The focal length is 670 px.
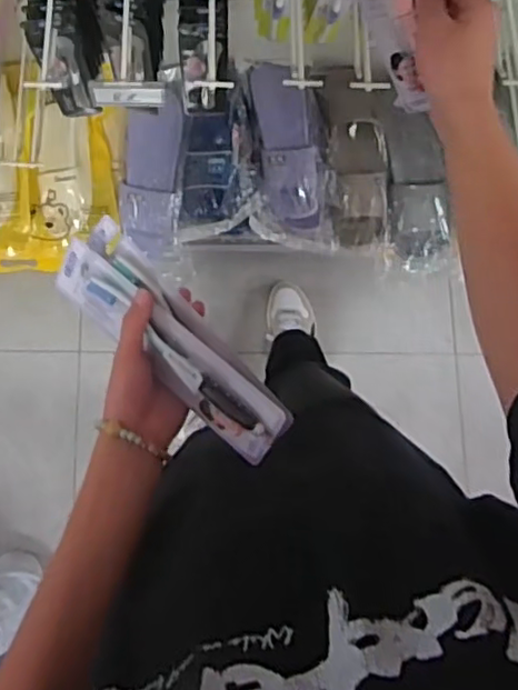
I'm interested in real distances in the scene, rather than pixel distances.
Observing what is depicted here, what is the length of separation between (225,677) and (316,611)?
5.3cm

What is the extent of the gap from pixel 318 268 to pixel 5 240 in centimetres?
66.1

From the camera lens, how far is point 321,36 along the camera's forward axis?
887mm

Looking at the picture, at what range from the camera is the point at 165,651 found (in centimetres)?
35.9

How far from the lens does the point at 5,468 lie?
1.52 meters

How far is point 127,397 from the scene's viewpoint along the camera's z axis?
1.777 ft

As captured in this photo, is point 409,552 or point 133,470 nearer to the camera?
point 409,552

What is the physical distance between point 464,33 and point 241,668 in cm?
41.8

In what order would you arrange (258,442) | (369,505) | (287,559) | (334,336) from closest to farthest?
1. (287,559)
2. (369,505)
3. (258,442)
4. (334,336)

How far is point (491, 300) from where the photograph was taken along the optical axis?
46.9 cm

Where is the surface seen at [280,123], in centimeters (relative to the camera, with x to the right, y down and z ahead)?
(4.3, -43.4, 127.3)

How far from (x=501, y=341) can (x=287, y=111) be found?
0.93 m

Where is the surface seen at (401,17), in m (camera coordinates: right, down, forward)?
(0.115, -0.263, 0.516)

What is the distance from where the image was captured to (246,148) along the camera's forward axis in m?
1.30

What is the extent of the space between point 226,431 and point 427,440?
38.41 inches

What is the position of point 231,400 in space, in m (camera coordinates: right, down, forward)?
(-0.023, 0.039, 0.539)

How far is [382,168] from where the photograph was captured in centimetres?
131.9

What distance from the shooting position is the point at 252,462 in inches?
21.63

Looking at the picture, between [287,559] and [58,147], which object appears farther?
[58,147]

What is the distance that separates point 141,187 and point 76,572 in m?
0.90

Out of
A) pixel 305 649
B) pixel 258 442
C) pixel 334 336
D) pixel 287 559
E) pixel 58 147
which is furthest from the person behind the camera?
pixel 334 336

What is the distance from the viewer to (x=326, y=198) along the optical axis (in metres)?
1.33

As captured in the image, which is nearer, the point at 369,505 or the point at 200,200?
the point at 369,505
